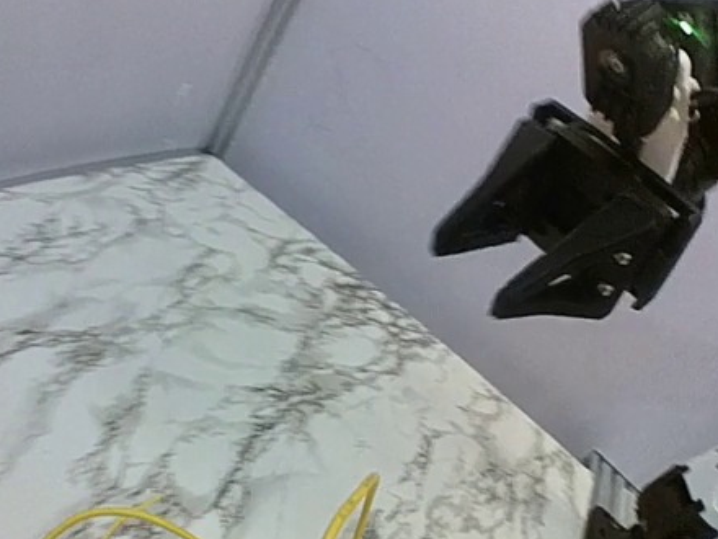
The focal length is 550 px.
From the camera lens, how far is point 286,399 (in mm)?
478

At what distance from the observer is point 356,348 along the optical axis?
0.595 metres

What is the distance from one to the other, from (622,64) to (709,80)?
0.113 m

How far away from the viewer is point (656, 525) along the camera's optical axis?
439 mm

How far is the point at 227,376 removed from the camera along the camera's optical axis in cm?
46.2

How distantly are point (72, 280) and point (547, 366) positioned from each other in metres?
0.584

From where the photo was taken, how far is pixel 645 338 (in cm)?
63.8

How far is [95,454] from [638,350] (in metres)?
0.627

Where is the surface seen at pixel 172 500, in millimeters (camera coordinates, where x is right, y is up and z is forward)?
(-127, -158, 339)

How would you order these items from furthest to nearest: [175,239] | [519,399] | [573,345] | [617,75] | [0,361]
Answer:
[519,399] → [573,345] → [175,239] → [0,361] → [617,75]

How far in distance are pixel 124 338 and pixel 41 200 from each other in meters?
0.206

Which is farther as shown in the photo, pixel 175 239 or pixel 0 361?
pixel 175 239

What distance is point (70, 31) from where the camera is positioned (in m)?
0.480

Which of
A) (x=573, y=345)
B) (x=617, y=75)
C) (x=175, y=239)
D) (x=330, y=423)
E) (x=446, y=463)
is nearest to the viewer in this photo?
(x=617, y=75)

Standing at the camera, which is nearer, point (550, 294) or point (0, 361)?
point (550, 294)

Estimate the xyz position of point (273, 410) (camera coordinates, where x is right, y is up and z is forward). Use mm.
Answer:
(-73, -121, 459)

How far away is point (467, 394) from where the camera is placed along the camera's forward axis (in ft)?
2.084

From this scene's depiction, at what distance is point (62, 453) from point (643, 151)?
0.392 metres

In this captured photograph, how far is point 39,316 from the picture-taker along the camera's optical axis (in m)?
0.399

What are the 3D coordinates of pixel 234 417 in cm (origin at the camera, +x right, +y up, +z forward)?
(-10.1, -12.0, 43.0)

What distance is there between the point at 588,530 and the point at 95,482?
52.1cm

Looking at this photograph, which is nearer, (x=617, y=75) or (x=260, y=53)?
(x=617, y=75)

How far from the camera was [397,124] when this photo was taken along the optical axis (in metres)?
0.718
